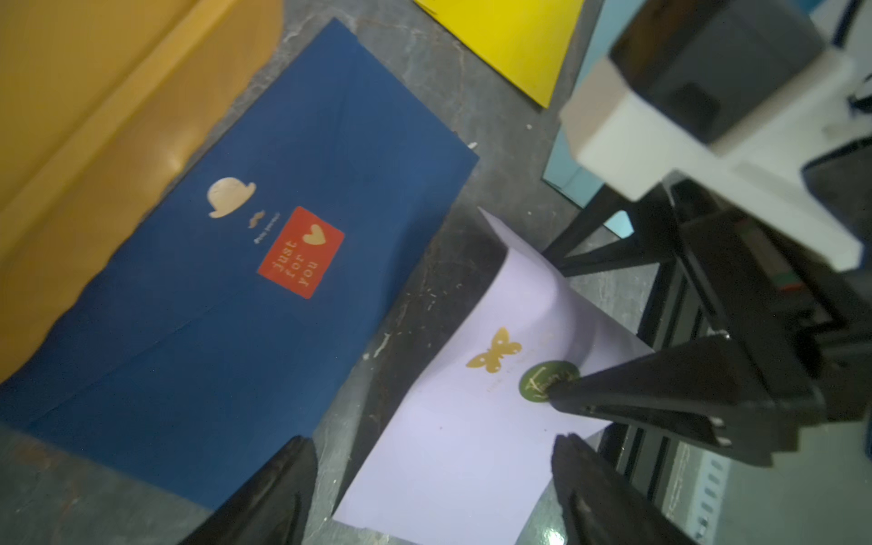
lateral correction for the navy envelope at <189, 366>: Left by 11 cm.
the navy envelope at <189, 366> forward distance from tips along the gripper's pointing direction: 4 cm.
